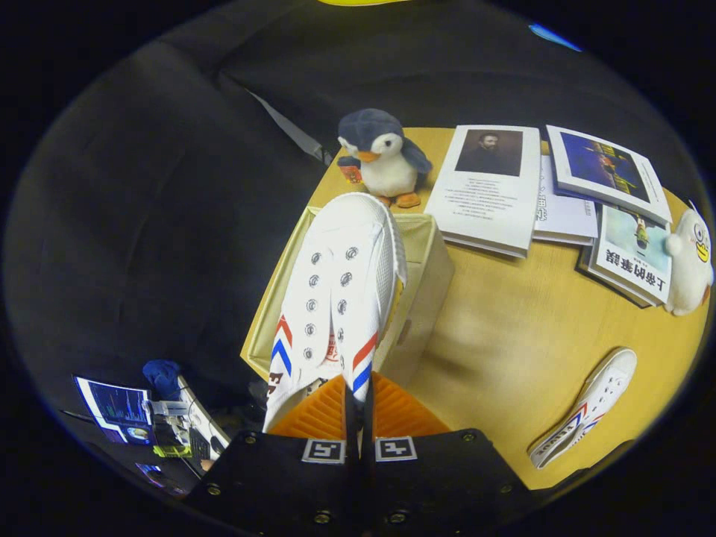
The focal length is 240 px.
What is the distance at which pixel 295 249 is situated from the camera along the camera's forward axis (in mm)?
357

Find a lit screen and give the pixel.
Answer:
(114, 409)

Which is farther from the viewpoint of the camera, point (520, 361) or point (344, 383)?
point (520, 361)

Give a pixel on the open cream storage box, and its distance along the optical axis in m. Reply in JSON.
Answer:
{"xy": [431, 279], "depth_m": 0.271}

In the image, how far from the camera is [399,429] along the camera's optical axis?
79 millimetres

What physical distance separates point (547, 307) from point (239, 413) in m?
1.984

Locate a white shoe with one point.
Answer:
(334,291)

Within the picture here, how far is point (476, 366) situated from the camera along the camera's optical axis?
299mm

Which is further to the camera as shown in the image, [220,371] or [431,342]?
[220,371]

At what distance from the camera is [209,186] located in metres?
0.693

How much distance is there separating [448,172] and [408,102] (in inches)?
12.25

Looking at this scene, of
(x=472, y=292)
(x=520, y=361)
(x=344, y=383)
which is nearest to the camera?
(x=344, y=383)

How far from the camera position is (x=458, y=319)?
34.2cm

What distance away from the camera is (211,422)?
0.578 m

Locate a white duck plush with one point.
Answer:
(692, 262)

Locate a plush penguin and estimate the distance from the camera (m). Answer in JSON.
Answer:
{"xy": [382, 157], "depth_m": 0.347}

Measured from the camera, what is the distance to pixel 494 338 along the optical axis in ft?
0.989

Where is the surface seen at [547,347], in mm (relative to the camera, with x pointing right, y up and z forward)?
(278, -133, 251)

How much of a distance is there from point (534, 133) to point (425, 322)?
1.364 ft

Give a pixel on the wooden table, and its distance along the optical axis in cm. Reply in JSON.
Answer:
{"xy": [516, 327], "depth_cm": 28.9}

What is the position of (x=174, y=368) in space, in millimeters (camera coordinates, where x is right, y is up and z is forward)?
(-879, -542, 794)

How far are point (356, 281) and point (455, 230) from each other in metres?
0.239

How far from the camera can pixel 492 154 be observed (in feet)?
1.020
